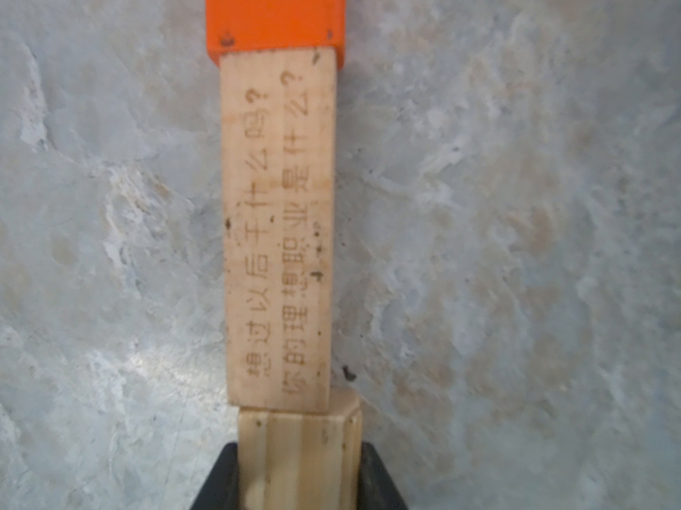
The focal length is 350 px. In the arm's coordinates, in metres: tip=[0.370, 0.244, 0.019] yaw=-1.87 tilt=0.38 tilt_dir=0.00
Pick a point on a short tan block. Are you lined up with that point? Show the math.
Short tan block: at (300, 471)
Where the gripper would land: (304, 462)
Error right in the picture ≈ 0.000 m
Error up in the picture ≈ 0.005 m (as if seen from straight overhead; perspective puts the point's pixel below the landing spot)
Picture right, in the arm's axes = (cos(yaw), sin(yaw)) = (cos(-1.87), sin(-1.87)) = (-0.295, -0.956)
Picture up, in the arm's axes = (-sin(yaw), cos(yaw)) = (0.956, -0.295)
Move = error right × picture right + error up × picture up = 0.000 × (-0.295, -0.956) + 0.005 × (0.956, -0.295) = (0.005, -0.001) m
Goal = tip + move = (0.370, 0.244) + (0.005, -0.001) = (0.375, 0.243) m
Length of the move = √(0.005² + (-0.001)²) = 0.005 m
Lined up (within 0.02 m)? 0.005 < 0.02, so yes
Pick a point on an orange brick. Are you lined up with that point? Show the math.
Orange brick: at (273, 1)
Where the gripper would land: (304, 462)
Error right in the picture ≈ -0.005 m
Error up in the picture ≈ 0.103 m
Picture right, in the arm's axes = (cos(yaw), sin(yaw)) = (cos(-1.87), sin(-1.87)) = (-0.295, -0.956)
Picture up, in the arm's axes = (-sin(yaw), cos(yaw)) = (0.956, -0.295)
Move = error right × picture right + error up × picture up = -0.005 × (-0.295, -0.956) + 0.103 × (0.956, -0.295) = (0.100, -0.026) m
Goal = tip + move = (0.370, 0.244) + (0.100, -0.026) = (0.470, 0.218) m
Length of the move = √(0.100² + (-0.026)²) = 0.103 m
Lined up (within 0.02 m)? 0.103 ≥ 0.02, so no
